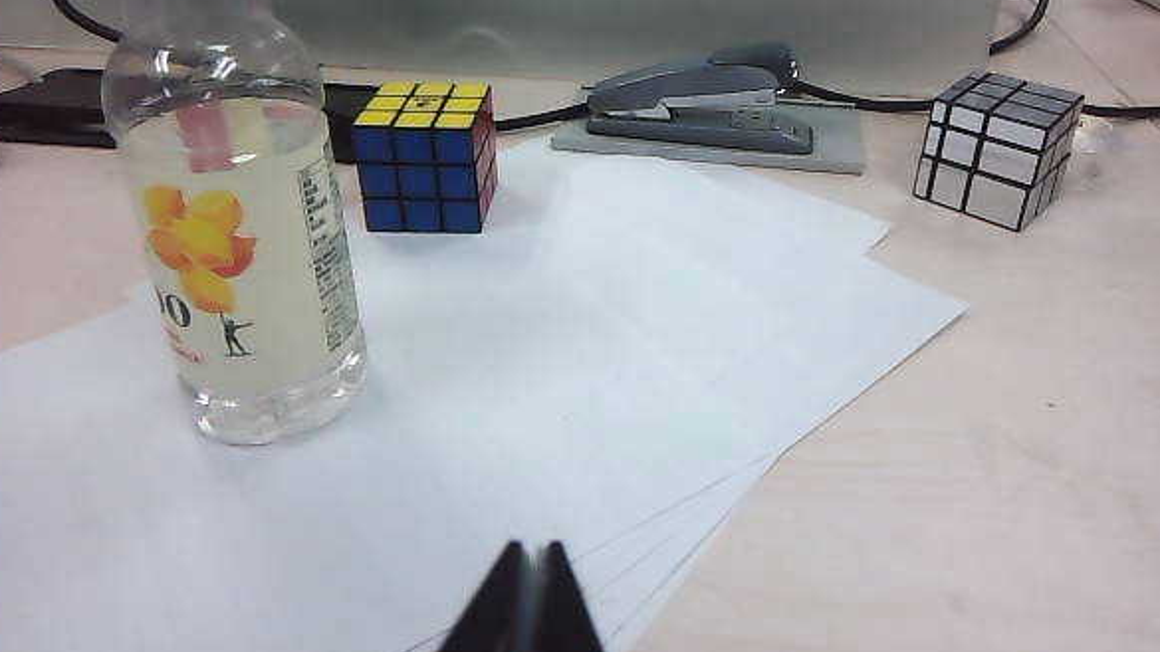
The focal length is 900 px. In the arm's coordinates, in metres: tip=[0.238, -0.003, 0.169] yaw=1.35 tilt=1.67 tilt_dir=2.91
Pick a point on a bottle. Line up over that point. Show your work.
Bottle: pixel (227, 157)
Spot straight below the gripper: below the image
Offset right in the image ≈ -0.109 m
Offset up in the image ≈ 0.174 m
Image right, in the arm's axes = (cos(yaw), sin(yaw)) = (cos(1.35), sin(1.35)) = (0.219, 0.976)
Image up, in the arm's axes = (-sin(yaw), cos(yaw)) = (-0.976, 0.219)
Move = offset right × image right + offset up × image up = -0.109 × (0.219, 0.976) + 0.174 × (-0.976, 0.219) = (-0.194, -0.068) m
New position = tip + move = (0.238, -0.003) + (-0.194, -0.068) = (0.044, -0.071) m
Length of the move = √((-0.194)² + (-0.068)²) = 0.206 m
Lined up already (within 0.02 m)? 0.206 ≥ 0.02, so no
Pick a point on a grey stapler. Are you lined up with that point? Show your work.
Grey stapler: pixel (700, 106)
Spot straight below the gripper: below the image
Offset right in the image ≈ 0.052 m
Offset up in the image ≈ 0.431 m
Image right, in the arm's axes = (cos(yaw), sin(yaw)) = (cos(1.35), sin(1.35)) = (0.219, 0.976)
Image up, in the arm's axes = (-sin(yaw), cos(yaw)) = (-0.976, 0.219)
Move = offset right × image right + offset up × image up = 0.052 × (0.219, 0.976) + 0.431 × (-0.976, 0.219) = (-0.409, 0.145) m
New position = tip + move = (0.238, -0.003) + (-0.409, 0.145) = (-0.171, 0.142) m
Length of the move = √((-0.409)² + 0.145²) = 0.434 m
Lined up (within 0.02 m)? 0.434 ≥ 0.02, so no
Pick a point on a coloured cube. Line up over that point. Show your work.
Coloured cube: pixel (425, 153)
Spot straight below the gripper: below the image
Offset right in the image ≈ -0.087 m
Offset up in the image ≈ 0.322 m
Image right, in the arm's axes = (cos(yaw), sin(yaw)) = (cos(1.35), sin(1.35)) = (0.219, 0.976)
Image up, in the arm's axes = (-sin(yaw), cos(yaw)) = (-0.976, 0.219)
Move = offset right × image right + offset up × image up = -0.087 × (0.219, 0.976) + 0.322 × (-0.976, 0.219) = (-0.333, -0.014) m
New position = tip + move = (0.238, -0.003) + (-0.333, -0.014) = (-0.095, -0.017) m
Length of the move = √((-0.333)² + (-0.014)²) = 0.333 m
Lined up already (within 0.02 m)? 0.333 ≥ 0.02, so no
